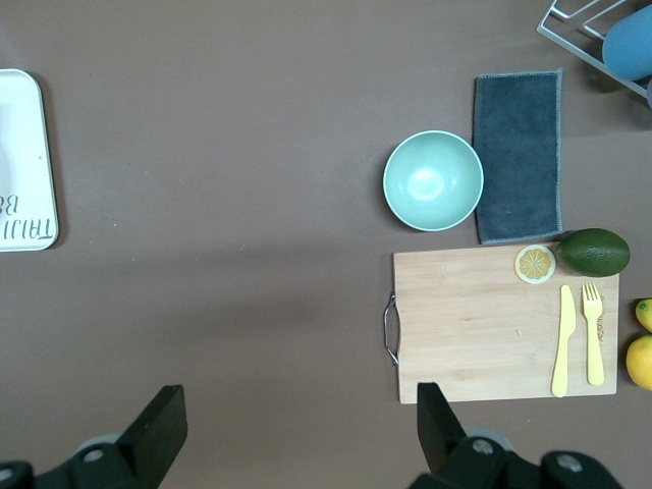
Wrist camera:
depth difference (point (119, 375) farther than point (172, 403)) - 49.1 cm
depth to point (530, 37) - 54.8 cm
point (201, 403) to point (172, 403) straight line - 55.1 cm
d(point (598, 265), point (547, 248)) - 6.9 cm
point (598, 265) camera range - 51.4 cm
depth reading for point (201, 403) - 62.8 cm
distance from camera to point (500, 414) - 60.9 cm
